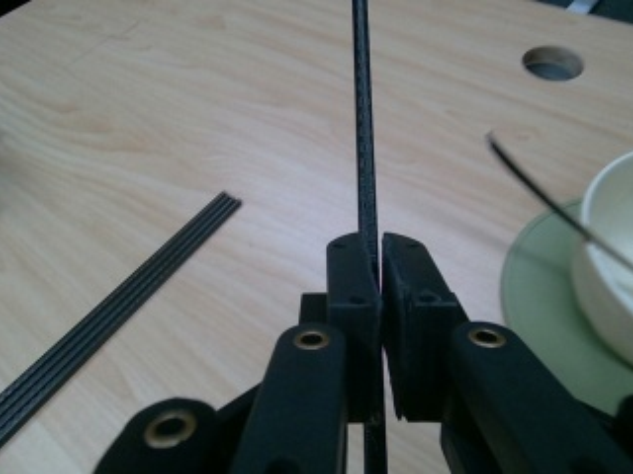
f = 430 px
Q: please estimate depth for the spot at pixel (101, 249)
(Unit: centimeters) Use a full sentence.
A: The spot at pixel (101, 249) appears at a camera distance of 30.0 cm.
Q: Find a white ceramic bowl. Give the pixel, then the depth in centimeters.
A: (626, 307), 16.4 cm
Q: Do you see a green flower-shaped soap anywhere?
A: no
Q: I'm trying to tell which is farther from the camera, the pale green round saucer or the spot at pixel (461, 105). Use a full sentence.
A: Of the pale green round saucer and the spot at pixel (461, 105), the more distant from the viewpoint is the spot at pixel (461, 105).
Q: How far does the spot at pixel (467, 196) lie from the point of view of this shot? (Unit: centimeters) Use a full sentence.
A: Measured from the camera, the spot at pixel (467, 196) is 28.8 cm away.
